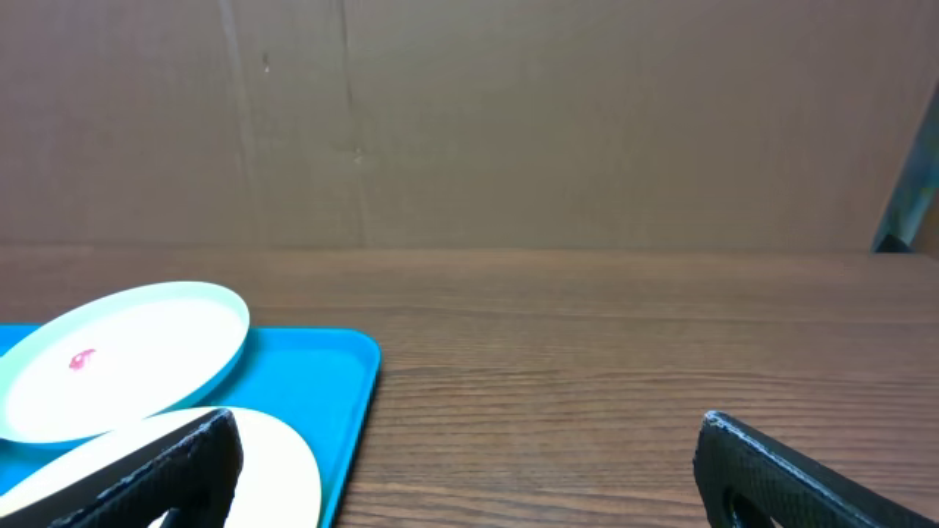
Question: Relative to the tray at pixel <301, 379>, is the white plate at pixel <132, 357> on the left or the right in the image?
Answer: left

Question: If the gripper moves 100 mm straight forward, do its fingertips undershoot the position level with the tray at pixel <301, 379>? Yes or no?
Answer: yes

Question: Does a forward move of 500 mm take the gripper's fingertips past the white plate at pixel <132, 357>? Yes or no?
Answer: yes

